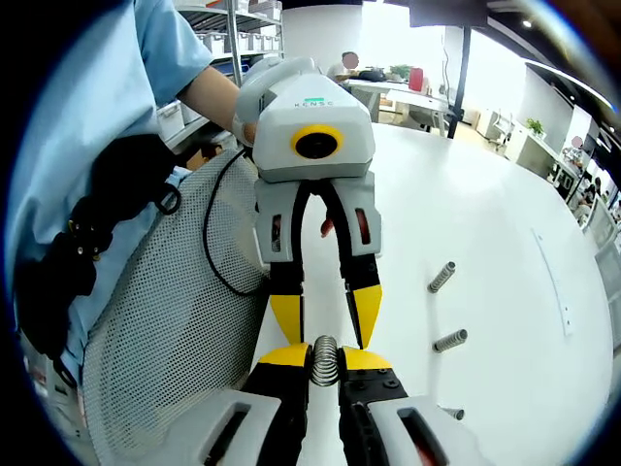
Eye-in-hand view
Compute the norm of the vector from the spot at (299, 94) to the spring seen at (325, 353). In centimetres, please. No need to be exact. roughly 14 centimetres
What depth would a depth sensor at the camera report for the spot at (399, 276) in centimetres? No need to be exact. About 26 centimetres.
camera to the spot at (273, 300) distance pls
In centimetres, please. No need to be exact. It's 13 centimetres away.
